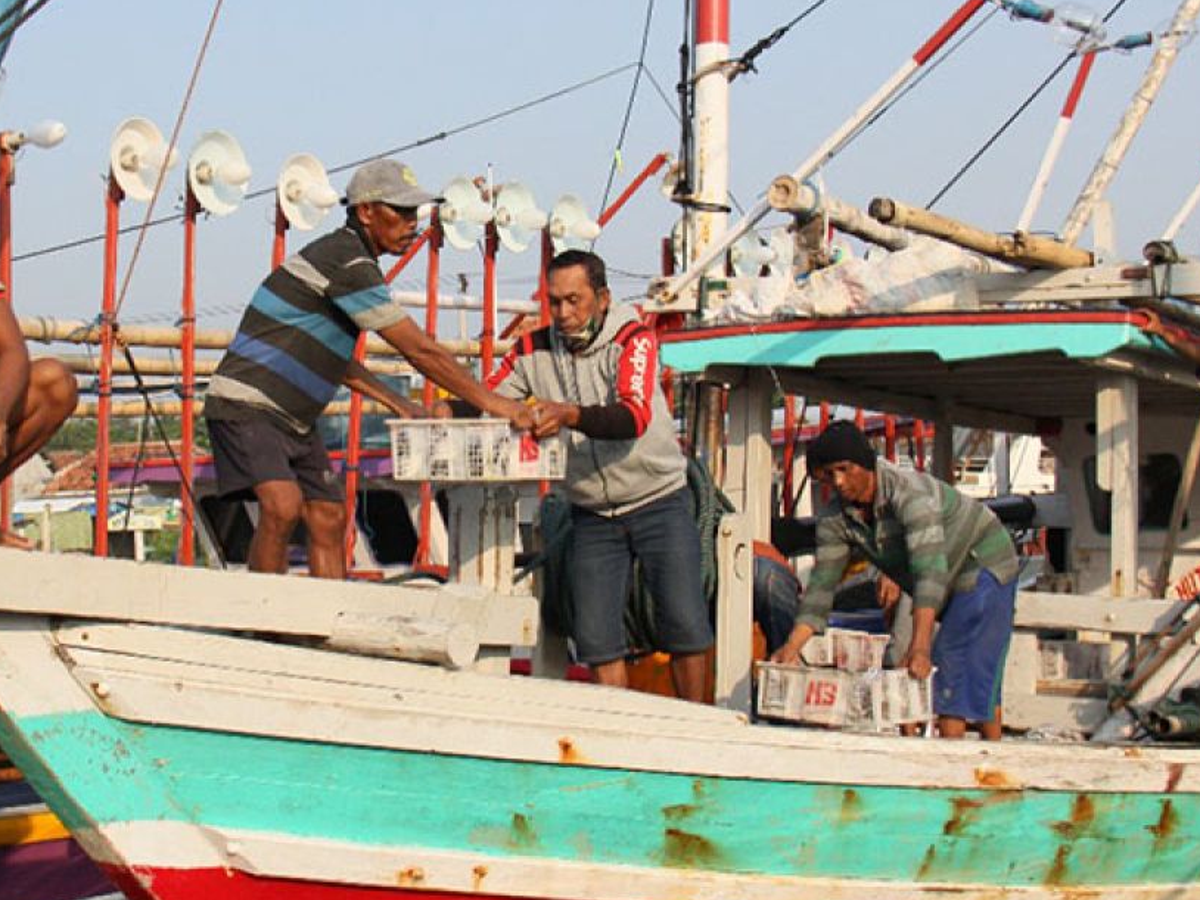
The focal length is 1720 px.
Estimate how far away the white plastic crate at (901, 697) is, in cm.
582.4
